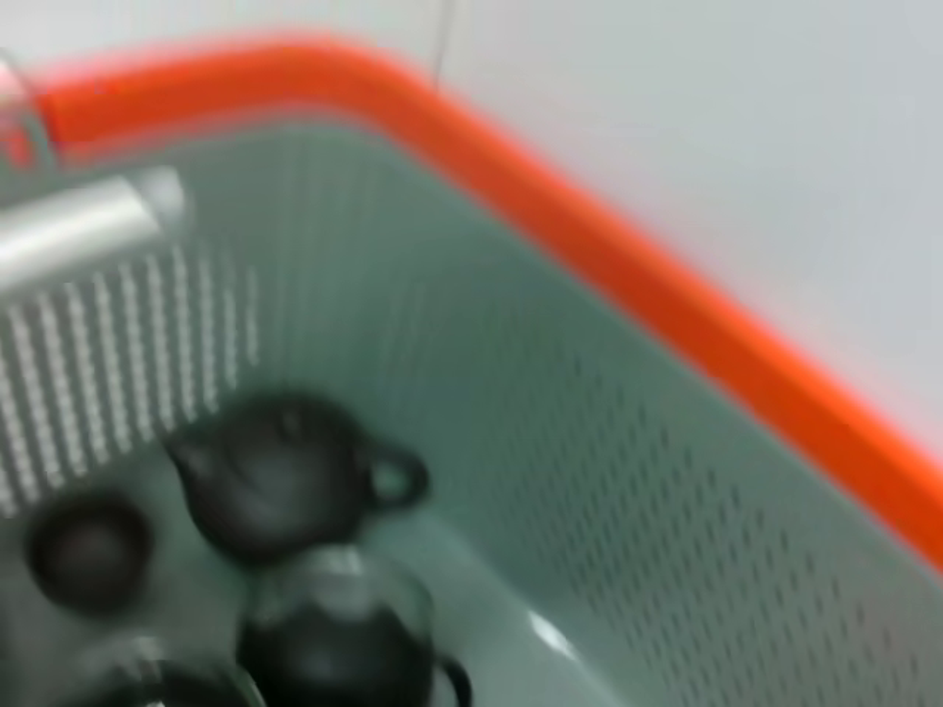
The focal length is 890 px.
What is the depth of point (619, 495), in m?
0.337
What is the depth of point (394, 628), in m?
0.315
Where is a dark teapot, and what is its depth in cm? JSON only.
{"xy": [288, 477], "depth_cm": 36.8}
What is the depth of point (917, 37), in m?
0.228
